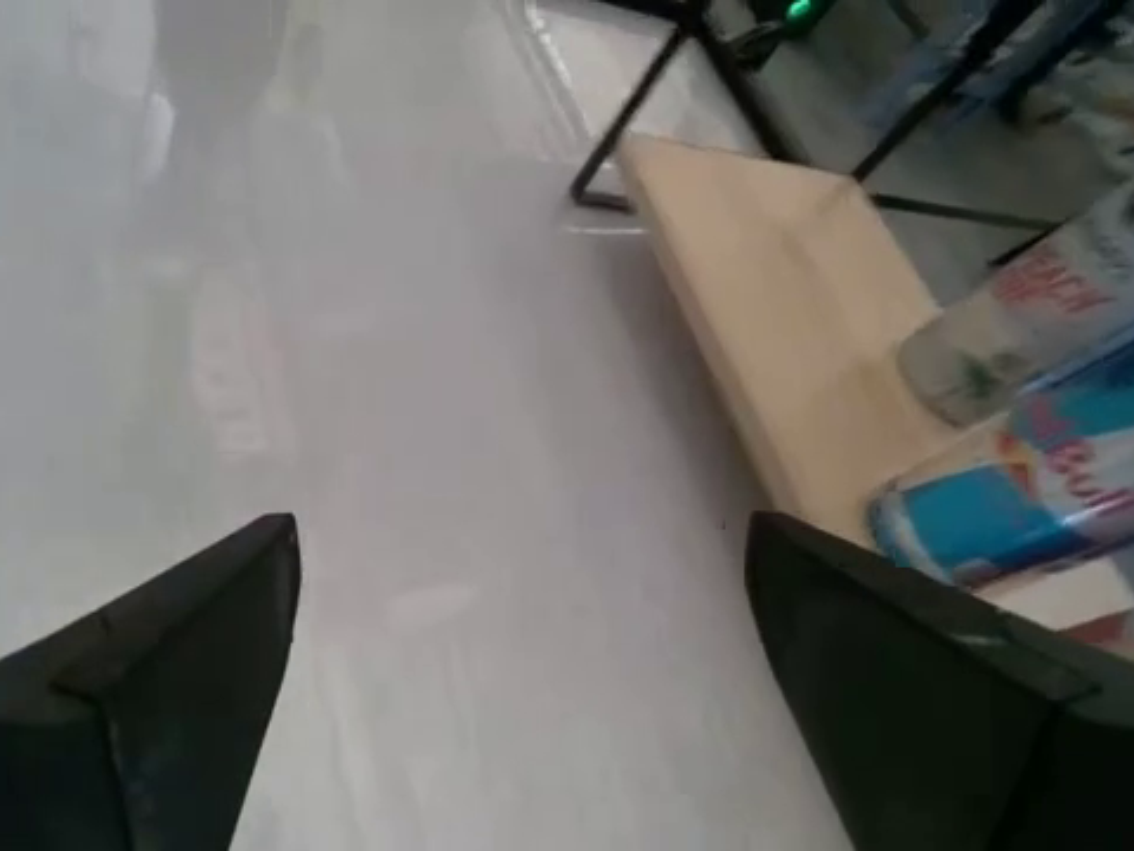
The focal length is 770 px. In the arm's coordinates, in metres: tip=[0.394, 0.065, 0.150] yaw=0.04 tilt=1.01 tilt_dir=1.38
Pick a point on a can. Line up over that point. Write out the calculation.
Can: at (1083, 471)
Spot straight below the gripper: (313, 765)
Error right in the image ≈ 0.233 m
Error up in the image ≈ 0.088 m
Image right, in the arm's axes = (cos(yaw), sin(yaw)) = (cos(0.04), sin(0.04)) = (0.999, 0.040)
Image up, in the arm's axes = (-sin(yaw), cos(yaw)) = (-0.040, 0.999)
Move = error right × image right + error up × image up = 0.233 × (0.999, 0.040) + 0.088 × (-0.040, 0.999) = (0.229, 0.097) m
Target = tip + move = (0.394, 0.065) + (0.229, 0.097) = (0.623, 0.162) m
Length of the move = √(0.229² + 0.097²) = 0.249 m
Lined up before moving (within 0.02 m)? 0.249 ≥ 0.02, so no
